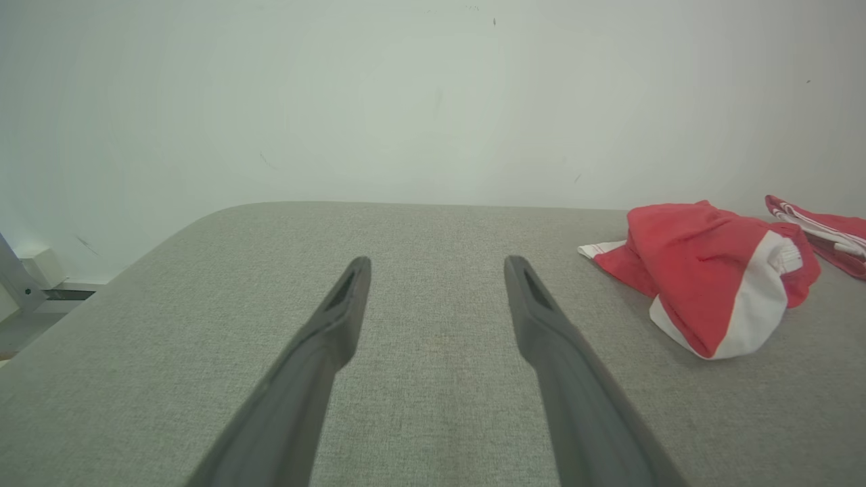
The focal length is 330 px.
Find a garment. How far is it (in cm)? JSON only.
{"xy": [703, 270], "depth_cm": 22.3}
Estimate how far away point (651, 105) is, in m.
0.550
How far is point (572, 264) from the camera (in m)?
0.323
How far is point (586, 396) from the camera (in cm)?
6.2
